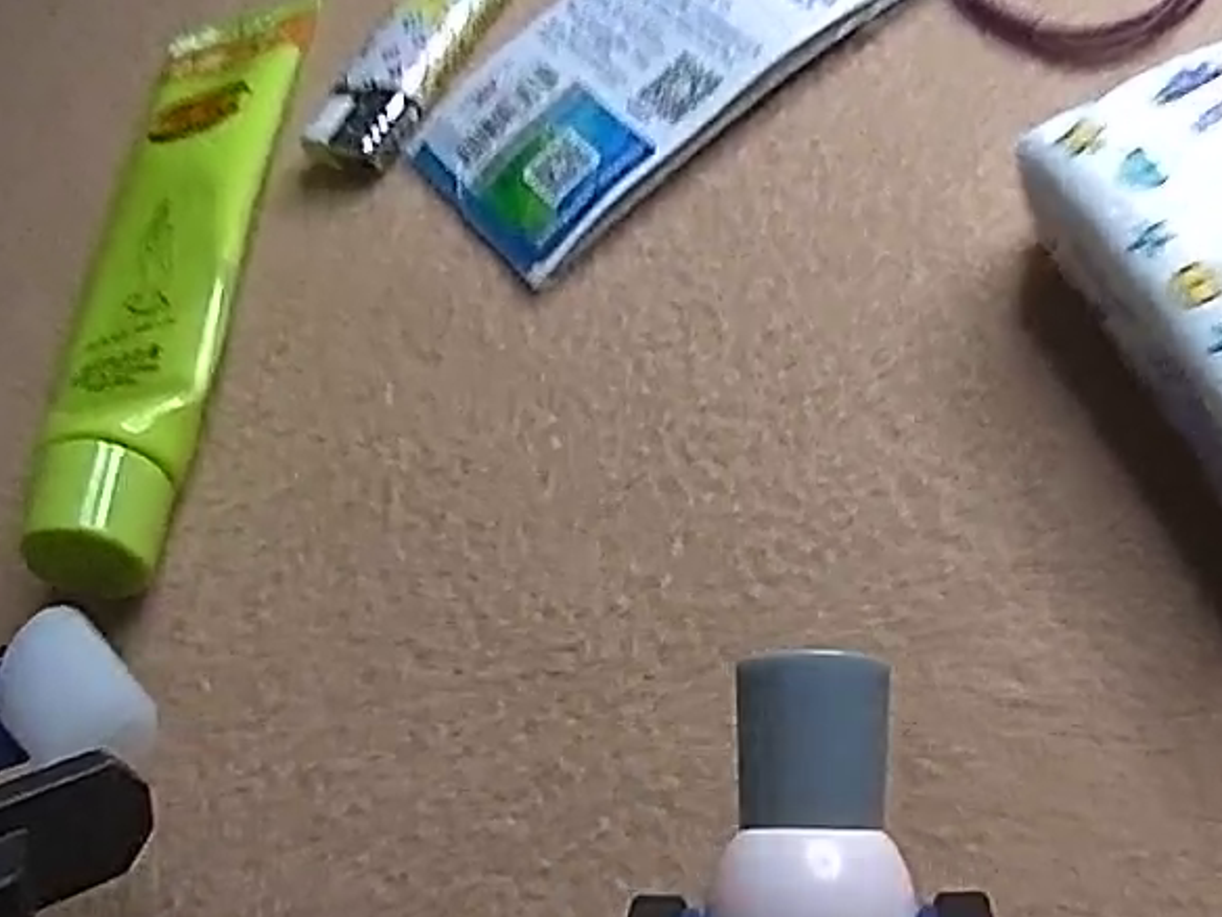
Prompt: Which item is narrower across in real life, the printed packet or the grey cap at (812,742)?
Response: The grey cap.

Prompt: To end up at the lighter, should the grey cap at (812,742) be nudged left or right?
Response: Left.

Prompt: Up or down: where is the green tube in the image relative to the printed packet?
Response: Down.

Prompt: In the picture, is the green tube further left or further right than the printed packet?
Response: Left.

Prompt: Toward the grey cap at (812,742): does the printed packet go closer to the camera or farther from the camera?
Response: Closer.

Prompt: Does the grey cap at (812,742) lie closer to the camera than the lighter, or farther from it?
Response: Closer.

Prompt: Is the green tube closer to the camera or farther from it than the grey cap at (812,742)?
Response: Farther.

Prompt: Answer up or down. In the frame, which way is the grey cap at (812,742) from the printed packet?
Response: Down.

